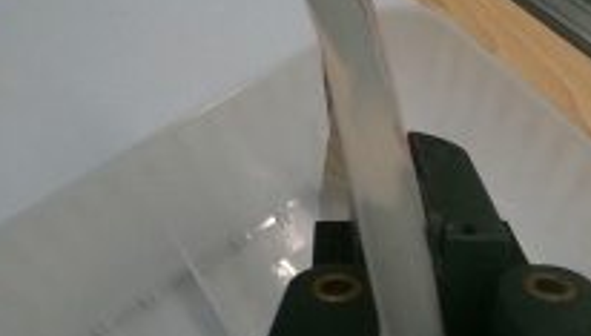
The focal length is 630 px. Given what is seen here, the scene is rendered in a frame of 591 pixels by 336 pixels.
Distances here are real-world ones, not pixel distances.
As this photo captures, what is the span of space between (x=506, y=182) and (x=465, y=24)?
165 millimetres

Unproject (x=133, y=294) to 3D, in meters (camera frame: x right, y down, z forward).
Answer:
(-0.075, 0.059, 0.300)

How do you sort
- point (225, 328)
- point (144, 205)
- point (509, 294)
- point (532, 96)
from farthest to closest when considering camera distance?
point (225, 328) → point (144, 205) → point (532, 96) → point (509, 294)

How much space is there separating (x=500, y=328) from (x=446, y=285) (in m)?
0.011

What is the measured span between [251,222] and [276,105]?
72mm

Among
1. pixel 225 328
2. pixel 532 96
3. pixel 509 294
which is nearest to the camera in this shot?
pixel 509 294

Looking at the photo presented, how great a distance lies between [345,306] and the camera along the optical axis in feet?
0.227

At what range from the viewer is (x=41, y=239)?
246 millimetres

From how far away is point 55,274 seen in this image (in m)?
0.263

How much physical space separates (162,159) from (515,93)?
5.69 inches

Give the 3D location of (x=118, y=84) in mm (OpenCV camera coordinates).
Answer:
(-105, -50, 385)

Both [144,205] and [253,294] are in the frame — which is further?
[253,294]

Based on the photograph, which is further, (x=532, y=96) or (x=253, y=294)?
(x=253, y=294)

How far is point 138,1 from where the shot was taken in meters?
0.420

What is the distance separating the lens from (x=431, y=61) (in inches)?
11.17

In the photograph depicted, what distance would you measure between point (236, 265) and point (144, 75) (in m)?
0.142

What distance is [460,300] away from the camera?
0.075 metres

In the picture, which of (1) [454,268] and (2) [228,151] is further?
(2) [228,151]

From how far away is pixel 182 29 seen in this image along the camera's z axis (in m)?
0.404

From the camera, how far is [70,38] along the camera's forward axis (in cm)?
40.7

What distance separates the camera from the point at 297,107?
27.8cm

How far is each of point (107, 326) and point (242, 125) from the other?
4.69 inches

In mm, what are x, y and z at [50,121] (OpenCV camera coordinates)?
(-141, -27, 374)
